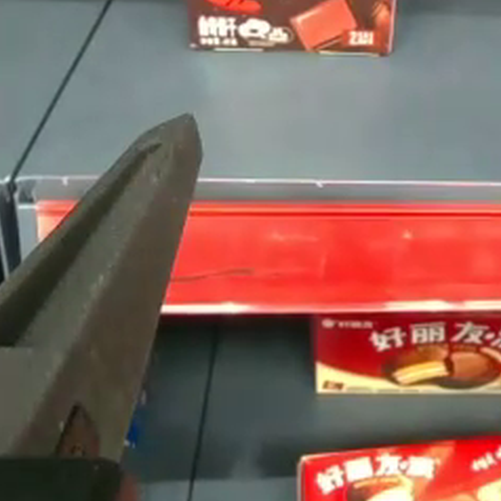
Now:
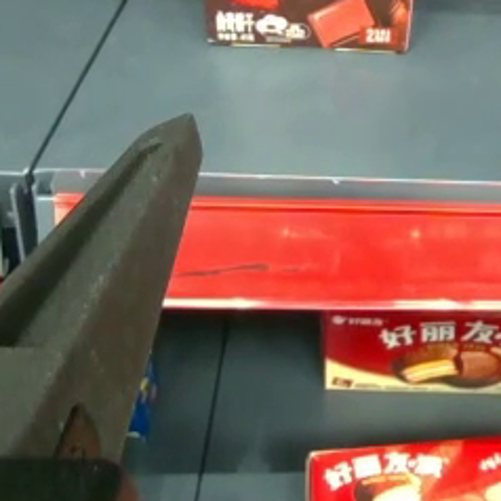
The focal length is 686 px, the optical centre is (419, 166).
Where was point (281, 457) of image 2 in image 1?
[273, 462]
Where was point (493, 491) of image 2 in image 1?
[485, 491]
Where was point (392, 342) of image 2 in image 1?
[382, 344]
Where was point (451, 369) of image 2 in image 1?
[442, 370]
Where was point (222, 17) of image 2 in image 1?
[204, 22]
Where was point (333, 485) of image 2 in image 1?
[325, 489]
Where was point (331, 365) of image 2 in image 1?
[322, 368]
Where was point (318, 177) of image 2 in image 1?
[303, 181]
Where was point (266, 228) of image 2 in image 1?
[250, 232]
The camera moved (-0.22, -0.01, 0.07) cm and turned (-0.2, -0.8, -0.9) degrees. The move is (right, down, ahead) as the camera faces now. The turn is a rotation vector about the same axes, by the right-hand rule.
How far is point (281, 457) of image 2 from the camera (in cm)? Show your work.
Same point in image 1: (273, 462)
Lens distortion: small
Without the rotation = (273, 462) rotated by (0.2, 0.8, 0.9) degrees = (279, 456)
Parallax in x = 279 - 281 = -2 px, too small to triangulate
Depth ~ 60.9 cm
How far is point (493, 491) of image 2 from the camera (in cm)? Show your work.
Same point in image 1: (485, 491)
Lens distortion: small
Without the rotation = (485, 491) rotated by (0.2, 0.8, 0.9) degrees = (489, 490)
Parallax in x = 489 - 493 = -4 px, too small to triangulate
Depth ~ 48.6 cm
